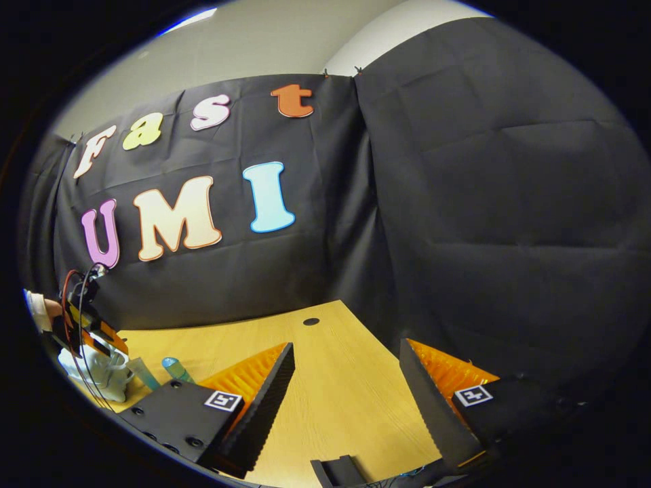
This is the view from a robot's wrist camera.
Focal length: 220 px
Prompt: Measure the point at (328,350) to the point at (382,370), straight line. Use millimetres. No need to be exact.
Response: 179

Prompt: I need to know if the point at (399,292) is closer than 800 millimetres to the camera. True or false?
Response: false

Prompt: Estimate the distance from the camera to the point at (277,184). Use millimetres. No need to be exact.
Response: 926

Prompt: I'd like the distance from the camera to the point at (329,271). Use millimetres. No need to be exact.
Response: 1015

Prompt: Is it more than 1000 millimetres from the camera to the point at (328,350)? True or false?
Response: false

